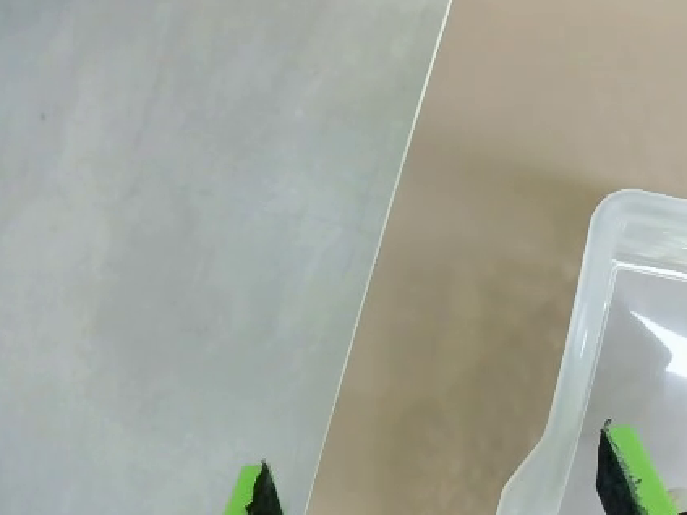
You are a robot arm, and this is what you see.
Operator: How far apart are point <123, 130> and the basket near <572, 405> in real space, point to point? Tell me briefly.
Robot: Around 108.5 centimeters, point to point.
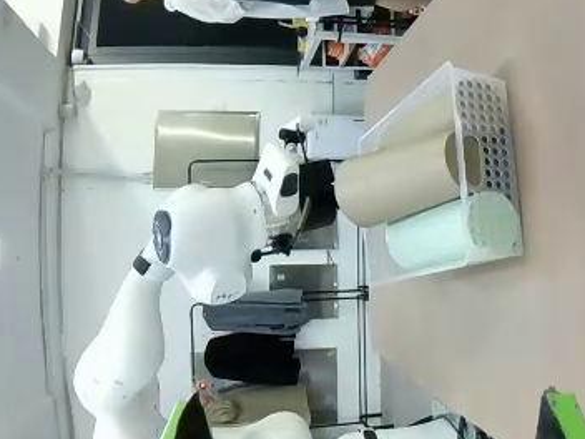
Operator: How far apart are point <308, 5> and the basket near <487, 160> in real space, point to point? Tell me briefly.
Robot: Around 196.4 centimeters, point to point.
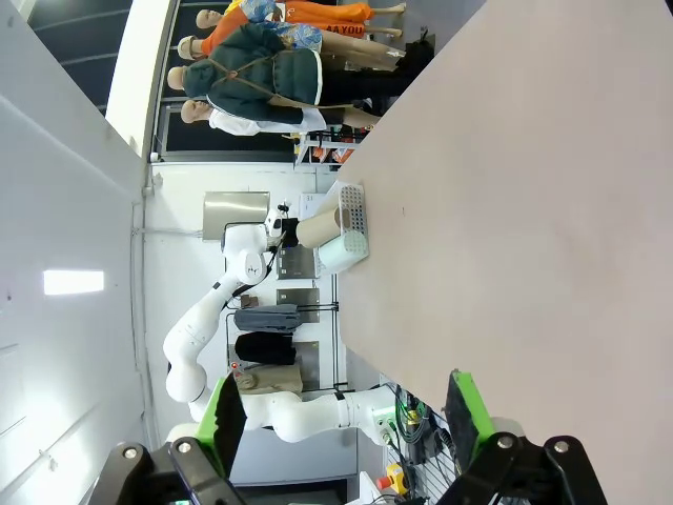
Operator: How far apart are point <386, 372> and the basket near <355, 208> in real space, point to point? Tell me briefly.
Robot: Around 40.7 centimeters, point to point.
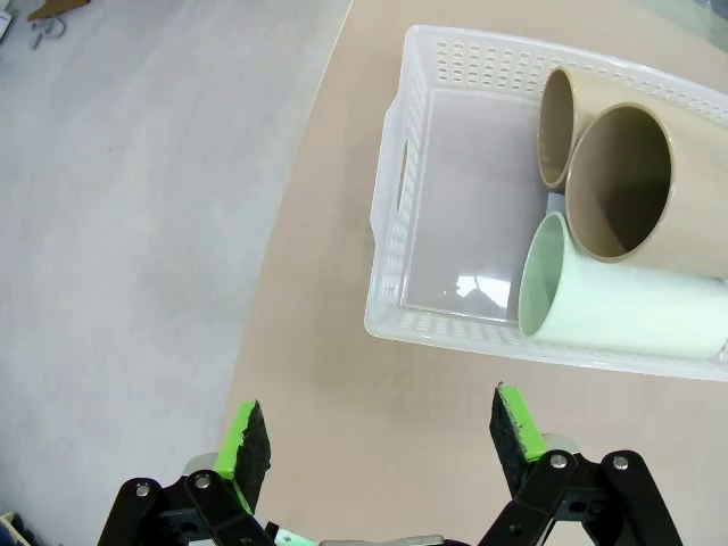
Operator: How far apart are the basket near <393, 217> and the mint cup near <620, 308> in real space, point to point? Tell me briefly.
Robot: Around 16.2 centimeters, point to point.
